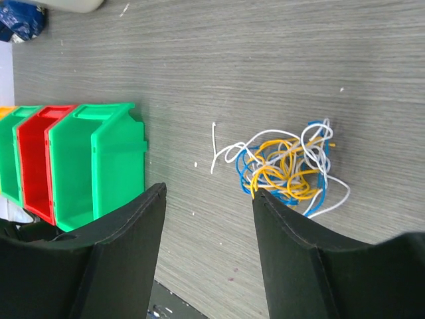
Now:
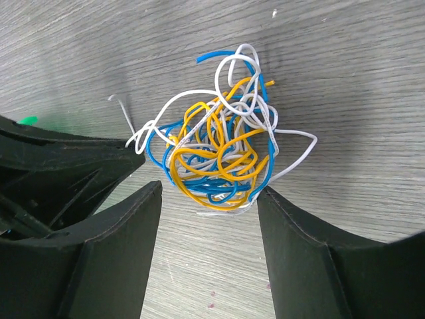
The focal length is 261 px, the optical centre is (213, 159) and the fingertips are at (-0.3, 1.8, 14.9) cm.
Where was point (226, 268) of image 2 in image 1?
[254, 252]
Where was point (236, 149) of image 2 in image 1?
[297, 178]
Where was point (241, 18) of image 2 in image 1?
[318, 85]
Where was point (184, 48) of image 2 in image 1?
[270, 90]
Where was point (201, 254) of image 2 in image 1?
[236, 238]
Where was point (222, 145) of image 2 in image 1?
[292, 173]
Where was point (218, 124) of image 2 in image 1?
[292, 159]
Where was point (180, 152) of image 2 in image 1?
[265, 169]
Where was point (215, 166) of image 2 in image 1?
[284, 185]
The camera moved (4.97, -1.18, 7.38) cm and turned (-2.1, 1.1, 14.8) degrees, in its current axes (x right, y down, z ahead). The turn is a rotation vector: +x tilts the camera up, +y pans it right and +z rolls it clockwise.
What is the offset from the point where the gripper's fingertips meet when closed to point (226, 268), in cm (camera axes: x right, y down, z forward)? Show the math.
In image 1: (254, 252)
Lens distortion: small
Without the rotation = (254, 252) rotated by (2.1, -1.1, -14.8) degrees = (269, 228)
Disparity in x = 269 - 226 = 43 px
Pixels from centre = 269 - 213 = 56 px
Depth = (focal length * move right - pixels from centre * move ahead) / disparity = (261 * 4.97 - 56 * 7.38) / 43 = (1297.17 - 413.28) / 43 = 883.89 / 43 = 20.6 cm
Right of the camera = (x - centre x) * depth / focal length = (226 - 213) * 20.6 / 261 = 1.0 cm
Down from the camera = (y - centre y) * depth / focal length = (268 - 159) * 20.6 / 261 = 8.6 cm
From the fingertips = (right, down, depth) - fingertips = (1.0, 8.6, 20.6) - (-0.3, 1.8, 14.9) = (1.3, 6.8, 5.7) cm
If I closed now, would that point be between the fingertips? no
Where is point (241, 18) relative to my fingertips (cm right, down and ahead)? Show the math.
In image 1: (318, 85)
Lens distortion: small
Without the rotation = (318, 85) rotated by (2.1, -1.1, -14.8) degrees = (290, 51)
Disparity in x = 290 - 241 = 49 px
Pixels from centre = 290 - 213 = 77 px
Depth = (focal length * move right - pixels from centre * move ahead) / disparity = (261 * 4.97 - 77 * 7.38) / 49 = (1297.17 - 568.26) / 49 = 728.91 / 49 = 14.9 cm
Right of the camera = (x - centre x) * depth / focal length = (241 - 213) * 14.9 / 261 = 1.6 cm
Down from the camera = (y - centre y) * depth / focal length = (18 - 159) * 14.9 / 261 = -8.0 cm
From the fingertips = (right, down, depth) - fingertips = (1.6, -8.0, 14.9) - (-0.3, 1.8, 14.9) = (1.9, -9.8, 0.0) cm
If I closed now, would that point be between the fingertips? no
